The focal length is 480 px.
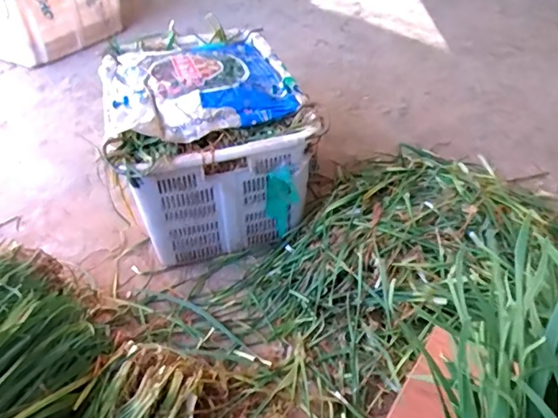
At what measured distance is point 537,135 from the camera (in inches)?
58.19

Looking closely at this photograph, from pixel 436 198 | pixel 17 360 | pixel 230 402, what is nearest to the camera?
pixel 17 360

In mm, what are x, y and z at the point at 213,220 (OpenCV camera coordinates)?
(-153, 28, 1115)

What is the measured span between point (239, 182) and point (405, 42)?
4.261ft

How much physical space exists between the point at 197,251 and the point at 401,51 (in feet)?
4.242

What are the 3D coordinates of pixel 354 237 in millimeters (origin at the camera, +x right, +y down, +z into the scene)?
(161, 61, 1031)

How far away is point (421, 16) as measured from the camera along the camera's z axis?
2.148m

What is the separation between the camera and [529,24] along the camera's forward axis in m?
1.982

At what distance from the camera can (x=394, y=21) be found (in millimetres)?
2124

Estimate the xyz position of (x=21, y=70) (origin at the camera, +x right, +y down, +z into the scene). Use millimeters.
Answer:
(-1044, -561, 1945)

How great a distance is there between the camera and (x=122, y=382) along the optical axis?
0.904 meters

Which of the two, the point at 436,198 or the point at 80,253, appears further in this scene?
the point at 80,253

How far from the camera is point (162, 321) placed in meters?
1.056

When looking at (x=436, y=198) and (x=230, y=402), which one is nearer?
(x=230, y=402)

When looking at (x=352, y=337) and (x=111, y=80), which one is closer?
(x=352, y=337)

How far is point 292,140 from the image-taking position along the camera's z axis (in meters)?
1.016

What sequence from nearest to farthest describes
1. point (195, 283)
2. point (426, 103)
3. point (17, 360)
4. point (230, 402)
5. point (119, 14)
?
point (17, 360)
point (230, 402)
point (195, 283)
point (426, 103)
point (119, 14)

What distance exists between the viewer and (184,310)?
1086mm

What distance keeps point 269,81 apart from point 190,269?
49.6 centimetres

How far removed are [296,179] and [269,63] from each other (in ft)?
1.147

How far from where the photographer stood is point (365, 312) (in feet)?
3.262

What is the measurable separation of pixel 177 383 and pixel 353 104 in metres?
1.149

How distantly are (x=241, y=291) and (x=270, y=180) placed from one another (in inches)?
10.73
